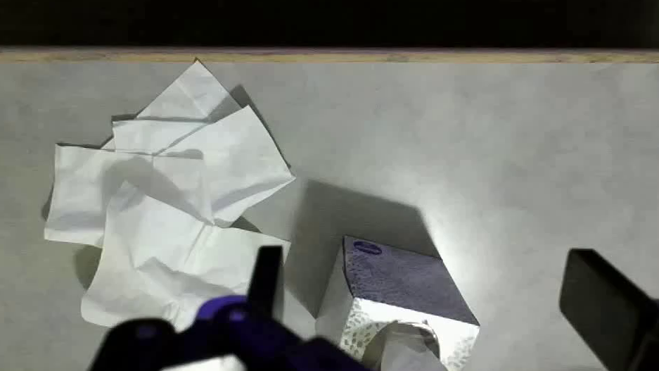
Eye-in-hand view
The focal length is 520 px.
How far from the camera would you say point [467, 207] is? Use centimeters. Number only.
54.6

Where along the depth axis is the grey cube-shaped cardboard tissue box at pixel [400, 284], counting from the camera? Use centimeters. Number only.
46.5

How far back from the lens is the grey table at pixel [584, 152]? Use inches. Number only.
21.0

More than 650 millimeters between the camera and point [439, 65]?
no

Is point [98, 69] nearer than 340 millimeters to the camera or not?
no

